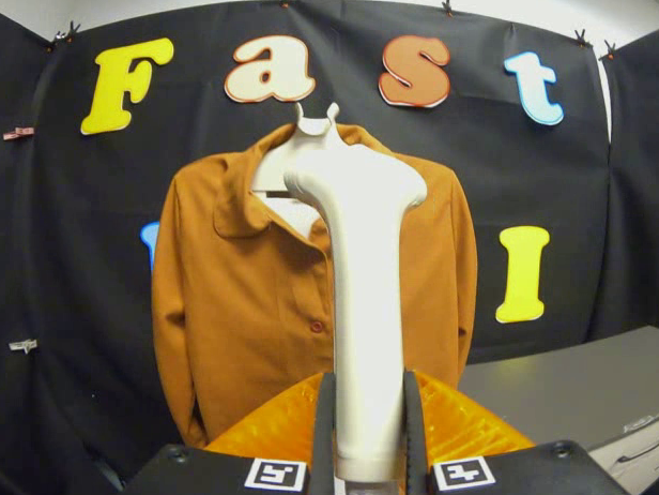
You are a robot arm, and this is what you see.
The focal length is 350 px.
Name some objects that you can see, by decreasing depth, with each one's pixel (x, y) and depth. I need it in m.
yellow letter: [524, 244]; 0.917 m
brown letter s: [414, 76]; 0.856 m
yellow letter: [276, 66]; 0.799 m
yellow letter: [123, 72]; 0.706 m
black curtain: [91, 199]; 0.691 m
white clothes hanger: [309, 134]; 0.442 m
brown button-up shirt: [243, 302]; 0.401 m

